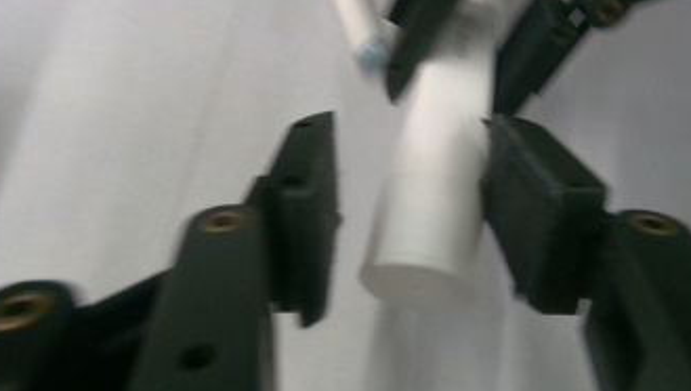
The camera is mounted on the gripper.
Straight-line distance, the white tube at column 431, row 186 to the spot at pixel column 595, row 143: 9 centimeters.
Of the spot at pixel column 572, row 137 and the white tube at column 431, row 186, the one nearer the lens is the white tube at column 431, row 186.
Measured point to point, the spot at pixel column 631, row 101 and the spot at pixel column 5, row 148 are 23 centimeters apart.
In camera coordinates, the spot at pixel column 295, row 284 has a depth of 8 centimeters.
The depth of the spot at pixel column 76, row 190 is 17 centimeters.
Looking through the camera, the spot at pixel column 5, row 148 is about 18 centimeters away.
